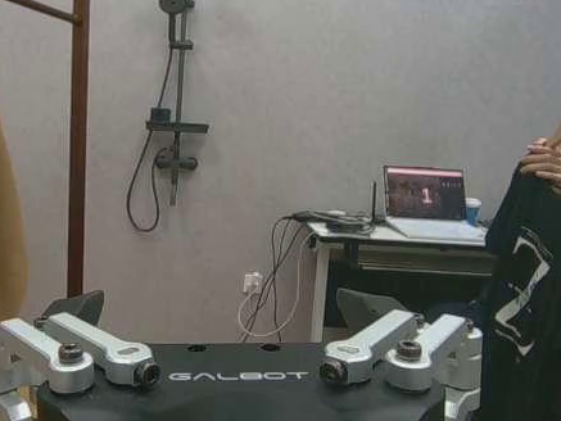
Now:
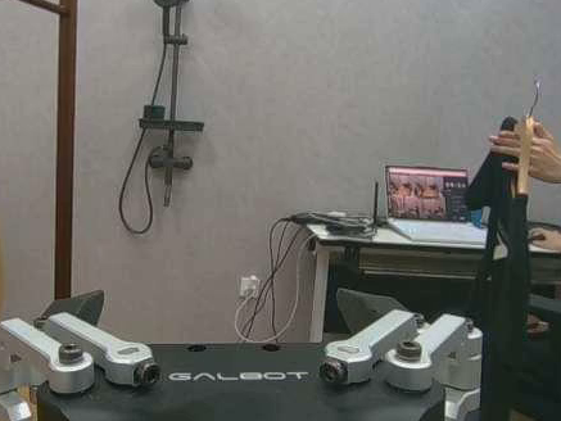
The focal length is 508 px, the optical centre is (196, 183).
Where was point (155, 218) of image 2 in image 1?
[162, 217]
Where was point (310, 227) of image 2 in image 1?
[310, 225]
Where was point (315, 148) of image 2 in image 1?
[316, 149]
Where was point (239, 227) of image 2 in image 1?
[242, 226]
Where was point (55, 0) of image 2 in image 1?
[69, 10]
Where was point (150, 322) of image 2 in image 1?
[157, 318]
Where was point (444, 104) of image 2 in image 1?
[441, 106]
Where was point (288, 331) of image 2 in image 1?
[289, 326]
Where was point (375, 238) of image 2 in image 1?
[373, 235]
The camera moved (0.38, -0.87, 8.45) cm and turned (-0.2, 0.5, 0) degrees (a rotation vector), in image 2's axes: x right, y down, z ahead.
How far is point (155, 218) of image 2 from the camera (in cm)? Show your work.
In image 1: (162, 217)
Lens distortion: small
With the camera's turn undone = (162, 217) rotated by (0.2, -0.5, 0) degrees = (158, 215)
Shift in x = 158 - 155 = 3 px, too small to triangulate
Estimated depth ≈ 231.2 cm
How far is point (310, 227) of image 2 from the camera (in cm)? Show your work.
In image 1: (310, 225)
Lens distortion: small
With the camera's turn undone = (310, 225) rotated by (0.2, -0.5, 0) degrees = (305, 223)
Shift in x = 305 - 310 = -5 px, too small to triangulate
Estimated depth ≈ 196.9 cm
